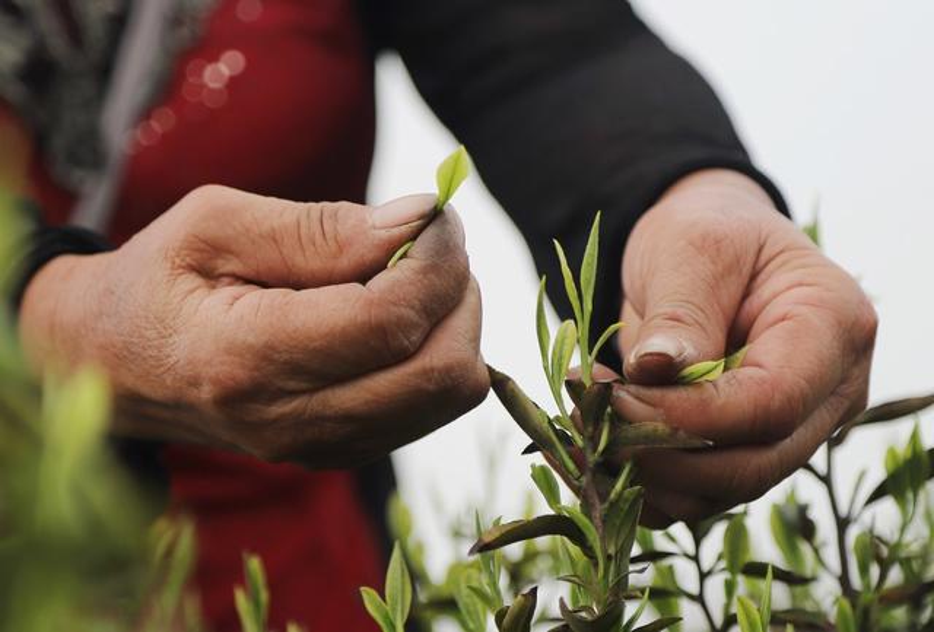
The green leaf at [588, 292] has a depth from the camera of 50.6 cm.
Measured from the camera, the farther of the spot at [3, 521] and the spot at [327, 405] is the spot at [327, 405].
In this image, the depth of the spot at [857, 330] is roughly 69.5 cm.
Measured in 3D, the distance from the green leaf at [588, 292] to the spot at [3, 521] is 21.3 cm.
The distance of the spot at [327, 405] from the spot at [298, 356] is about 2.6 cm.
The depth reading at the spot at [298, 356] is 60.9 cm.
